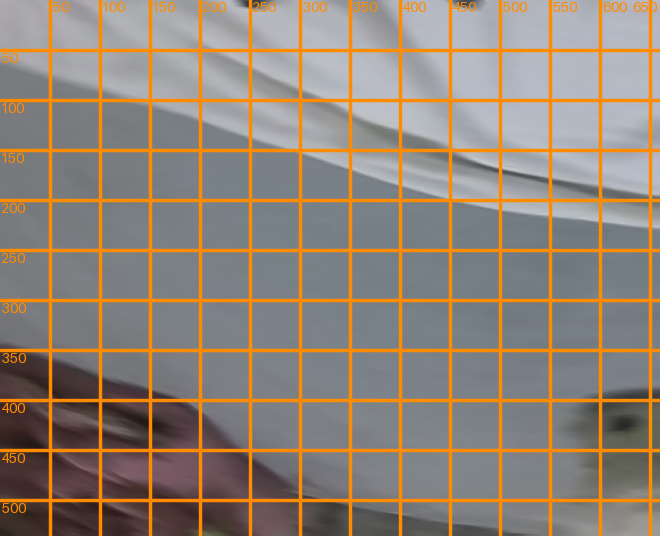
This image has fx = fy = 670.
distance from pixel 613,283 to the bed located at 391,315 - 147 millimetres
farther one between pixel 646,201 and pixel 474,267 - pixel 474,267
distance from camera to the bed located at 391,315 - 417 millimetres
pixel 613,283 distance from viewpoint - 313 millimetres
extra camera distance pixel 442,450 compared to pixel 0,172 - 325 millimetres
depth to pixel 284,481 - 1311 millimetres
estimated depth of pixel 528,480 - 786 millimetres
